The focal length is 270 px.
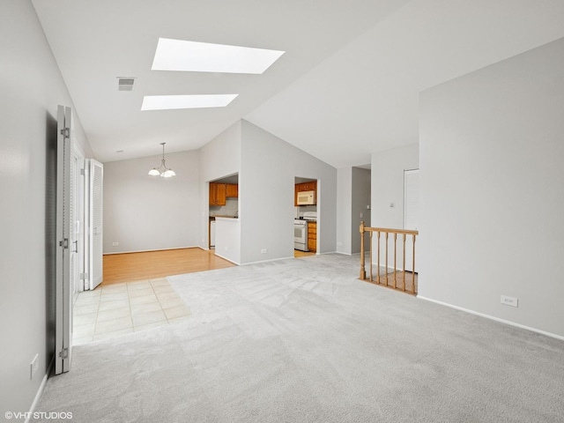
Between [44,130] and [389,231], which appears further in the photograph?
[389,231]

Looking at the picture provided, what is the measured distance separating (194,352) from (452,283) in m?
3.17

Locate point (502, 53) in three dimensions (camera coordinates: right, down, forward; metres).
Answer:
(2.38, -1.70, 2.93)

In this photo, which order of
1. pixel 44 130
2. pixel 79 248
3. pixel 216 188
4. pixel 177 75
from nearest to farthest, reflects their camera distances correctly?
pixel 44 130 → pixel 177 75 → pixel 79 248 → pixel 216 188

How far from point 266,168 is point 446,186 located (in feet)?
12.6

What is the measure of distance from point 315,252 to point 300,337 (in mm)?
5330

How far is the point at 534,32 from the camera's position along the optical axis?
8.61 feet

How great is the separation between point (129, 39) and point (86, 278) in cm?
362

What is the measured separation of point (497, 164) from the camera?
3072 mm

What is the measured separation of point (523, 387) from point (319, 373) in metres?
1.42

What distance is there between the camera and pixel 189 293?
403cm

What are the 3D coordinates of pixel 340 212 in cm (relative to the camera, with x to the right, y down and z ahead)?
(163, 4, 760)

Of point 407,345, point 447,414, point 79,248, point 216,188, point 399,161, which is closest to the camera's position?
point 447,414

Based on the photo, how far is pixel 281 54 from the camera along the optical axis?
10.4ft

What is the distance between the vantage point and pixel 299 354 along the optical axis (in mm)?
2338

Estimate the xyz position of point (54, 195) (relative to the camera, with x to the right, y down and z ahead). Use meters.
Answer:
(-1.91, -0.14, 2.29)

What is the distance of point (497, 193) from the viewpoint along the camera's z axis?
10.1 ft

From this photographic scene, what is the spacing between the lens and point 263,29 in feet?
8.31

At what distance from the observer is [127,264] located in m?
6.20

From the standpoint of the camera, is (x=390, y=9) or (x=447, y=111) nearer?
(x=390, y=9)

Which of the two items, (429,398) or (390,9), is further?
(390,9)

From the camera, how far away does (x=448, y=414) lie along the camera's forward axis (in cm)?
165

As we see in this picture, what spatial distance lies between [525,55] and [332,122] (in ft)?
9.77
